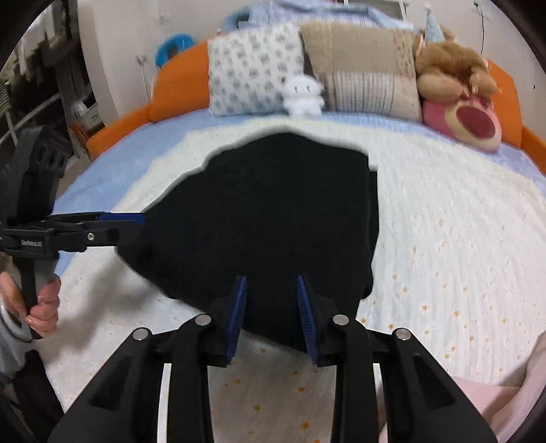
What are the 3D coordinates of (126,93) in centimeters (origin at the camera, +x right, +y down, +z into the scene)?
(-103.6, -94.0, 98.2)

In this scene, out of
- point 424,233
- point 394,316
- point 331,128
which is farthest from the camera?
point 331,128

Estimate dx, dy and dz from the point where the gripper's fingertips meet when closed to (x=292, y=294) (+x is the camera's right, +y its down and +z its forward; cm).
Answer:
(1.3, 1.1, 1.2)

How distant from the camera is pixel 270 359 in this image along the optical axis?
0.149m

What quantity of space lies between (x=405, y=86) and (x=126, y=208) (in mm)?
857

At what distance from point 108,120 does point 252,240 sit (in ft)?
5.515

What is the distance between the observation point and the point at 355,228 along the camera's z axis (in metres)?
0.171

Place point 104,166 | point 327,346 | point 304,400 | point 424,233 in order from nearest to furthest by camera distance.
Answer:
point 327,346 → point 304,400 → point 424,233 → point 104,166

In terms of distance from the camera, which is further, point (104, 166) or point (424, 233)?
point (104, 166)

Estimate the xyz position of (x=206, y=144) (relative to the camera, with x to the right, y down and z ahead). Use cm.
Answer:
(-18.1, -22.5, 52.6)

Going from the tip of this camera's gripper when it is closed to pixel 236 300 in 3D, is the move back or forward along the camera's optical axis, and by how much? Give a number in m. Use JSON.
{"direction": "back", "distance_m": 0.034}

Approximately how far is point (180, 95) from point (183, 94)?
2.5 centimetres

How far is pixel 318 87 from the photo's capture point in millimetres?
553

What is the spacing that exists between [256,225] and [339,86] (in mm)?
599

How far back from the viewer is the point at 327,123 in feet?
1.708

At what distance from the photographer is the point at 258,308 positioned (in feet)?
0.452

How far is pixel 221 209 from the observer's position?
0.715 ft

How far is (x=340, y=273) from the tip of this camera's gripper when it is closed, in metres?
0.051

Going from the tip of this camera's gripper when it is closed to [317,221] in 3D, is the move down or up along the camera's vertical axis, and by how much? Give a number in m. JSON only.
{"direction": "up", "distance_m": 0.041}

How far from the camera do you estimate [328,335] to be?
0.237ft

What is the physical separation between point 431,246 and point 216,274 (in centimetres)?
23.6

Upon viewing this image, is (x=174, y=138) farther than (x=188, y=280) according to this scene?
Yes

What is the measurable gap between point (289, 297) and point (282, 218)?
7.9 centimetres

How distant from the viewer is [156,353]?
6.2 centimetres

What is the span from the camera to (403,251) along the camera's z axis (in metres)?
0.202

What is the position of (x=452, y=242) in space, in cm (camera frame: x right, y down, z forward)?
(22.3, 1.9, 18.9)

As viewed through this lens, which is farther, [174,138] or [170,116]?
[170,116]
